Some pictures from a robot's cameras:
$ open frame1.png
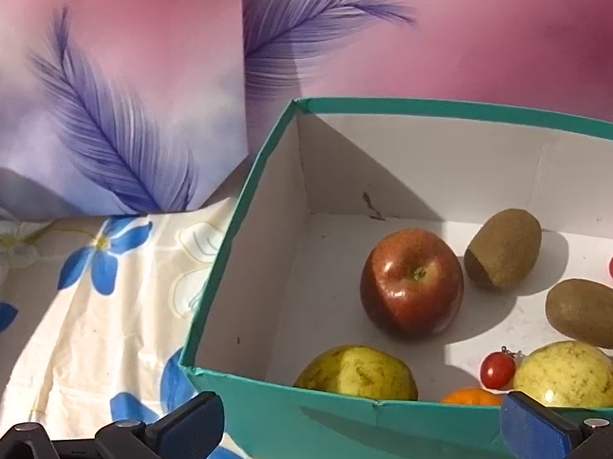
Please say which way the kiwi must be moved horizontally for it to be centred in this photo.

Left

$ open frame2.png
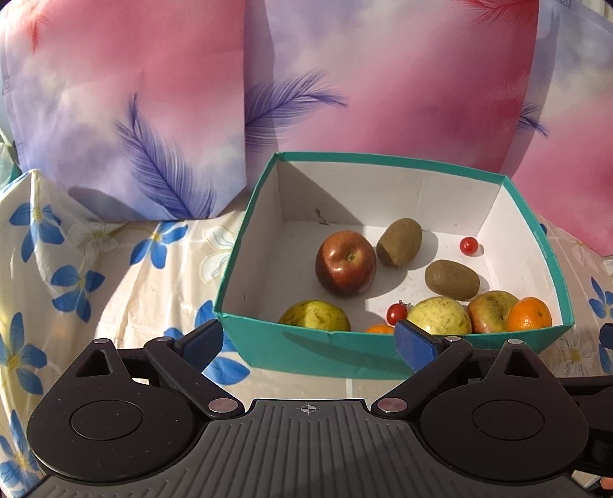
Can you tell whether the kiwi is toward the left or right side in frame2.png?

Right

